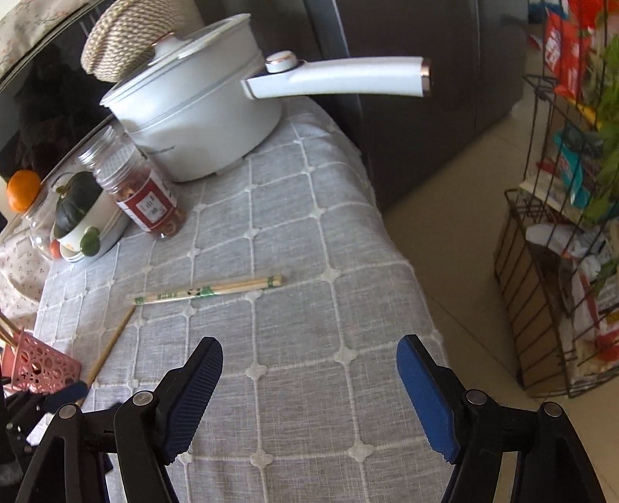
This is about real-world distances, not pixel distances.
### Judging from the image, how far is point (400, 85) from point (394, 386)?
264 mm

### Point (360, 303) is it farther from camera than point (278, 231)?
no

### Point (407, 337) and point (296, 317): which of them is farther from the lens?
point (296, 317)

### Point (394, 386) or point (274, 74): which one is nearer the camera?
point (394, 386)

### Distance of point (400, 85) from the lens?
229 mm

